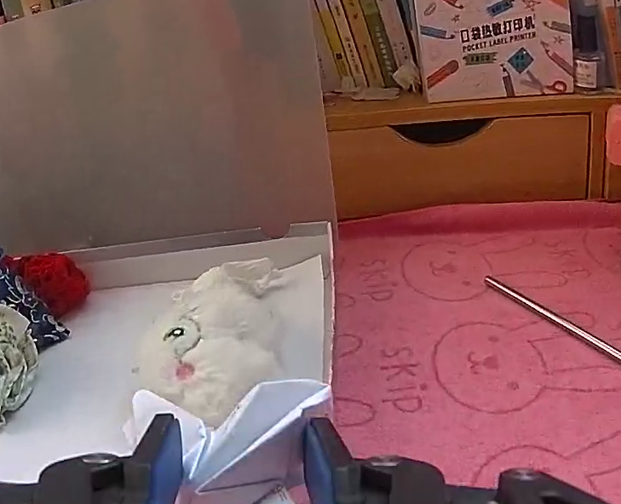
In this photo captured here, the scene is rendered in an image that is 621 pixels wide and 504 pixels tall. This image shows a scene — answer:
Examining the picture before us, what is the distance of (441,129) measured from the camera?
1.522 ft

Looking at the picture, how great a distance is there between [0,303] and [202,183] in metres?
0.16

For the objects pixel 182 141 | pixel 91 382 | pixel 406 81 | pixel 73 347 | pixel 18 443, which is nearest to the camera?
pixel 18 443

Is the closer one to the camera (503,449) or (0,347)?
(503,449)

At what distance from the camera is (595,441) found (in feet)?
0.89

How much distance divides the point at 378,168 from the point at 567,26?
182 millimetres

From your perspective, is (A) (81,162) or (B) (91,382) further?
(A) (81,162)

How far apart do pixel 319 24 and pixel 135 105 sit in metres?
0.16

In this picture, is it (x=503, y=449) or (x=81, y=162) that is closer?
(x=503, y=449)

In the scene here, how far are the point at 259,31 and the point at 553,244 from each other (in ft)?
0.83

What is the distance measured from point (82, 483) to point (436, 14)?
0.42 metres

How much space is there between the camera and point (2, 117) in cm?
44.7

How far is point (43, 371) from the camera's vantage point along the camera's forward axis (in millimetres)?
367

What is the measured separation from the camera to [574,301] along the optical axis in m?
0.37

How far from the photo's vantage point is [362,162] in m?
0.47

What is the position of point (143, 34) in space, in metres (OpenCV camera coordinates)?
(-0.118, -0.159, 0.430)

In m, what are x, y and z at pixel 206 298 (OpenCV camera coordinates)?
(-0.057, 0.025, 0.345)

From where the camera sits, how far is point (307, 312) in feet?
1.26

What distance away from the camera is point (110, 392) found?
34.1cm

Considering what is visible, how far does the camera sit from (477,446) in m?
0.28

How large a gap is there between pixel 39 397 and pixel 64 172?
0.18 meters

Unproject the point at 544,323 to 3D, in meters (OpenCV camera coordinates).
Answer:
(0.139, 0.040, 0.356)

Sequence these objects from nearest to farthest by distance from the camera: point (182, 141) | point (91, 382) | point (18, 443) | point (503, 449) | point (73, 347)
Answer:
point (503, 449), point (18, 443), point (91, 382), point (73, 347), point (182, 141)
